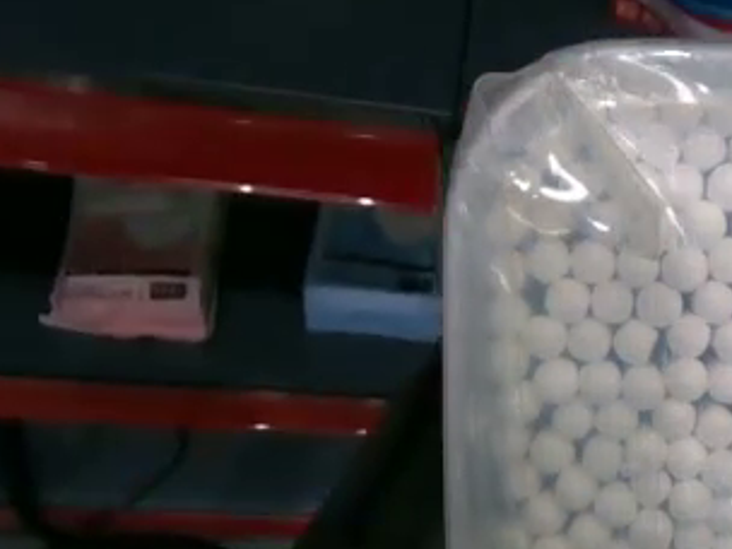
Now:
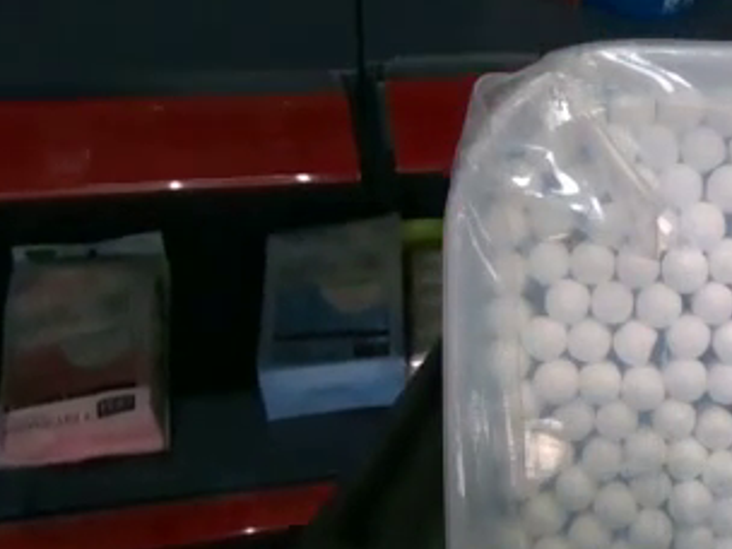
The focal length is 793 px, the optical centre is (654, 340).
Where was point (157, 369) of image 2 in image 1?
[210, 262]
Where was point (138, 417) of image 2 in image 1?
[187, 306]
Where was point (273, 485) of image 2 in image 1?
[301, 391]
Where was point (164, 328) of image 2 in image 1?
[223, 218]
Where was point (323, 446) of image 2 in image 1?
[353, 364]
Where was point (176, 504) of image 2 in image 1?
[210, 391]
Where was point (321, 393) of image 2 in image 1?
[360, 315]
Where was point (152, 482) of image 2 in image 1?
[191, 366]
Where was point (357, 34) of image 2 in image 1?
[459, 72]
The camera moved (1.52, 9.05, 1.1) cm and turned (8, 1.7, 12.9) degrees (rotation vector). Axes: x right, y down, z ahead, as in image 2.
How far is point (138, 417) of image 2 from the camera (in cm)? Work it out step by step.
Same point in image 1: (187, 306)
Lens distortion: small
Without the rotation = (187, 306) rotated by (-8, -1.7, -12.9) degrees = (165, 528)
Shift in y = 528 - 417 = 111 px
Pixels from centre = 528 - 340 = 188 px
Depth = (focal length * move down - pixels from centre * move ahead) / shift = (793 * 9.05 - 188 * 1.1) / 111 = (7176.65 - 206.8) / 111 = 6969.85 / 111 = 62.8 cm
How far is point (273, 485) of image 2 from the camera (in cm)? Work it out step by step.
Same point in image 1: (301, 391)
Lens distortion: small
Without the rotation = (301, 391) rotated by (-8, -1.7, -12.9) degrees = (297, 589)
Shift in y = 589 - 485 = 104 px
Pixels from centre = 589 - 340 = 249 px
Depth = (focal length * move down - pixels from centre * move ahead) / shift = (793 * 9.05 - 249 * 1.1) / 104 = (7176.65 - 273.9) / 104 = 6902.75 / 104 = 66.4 cm
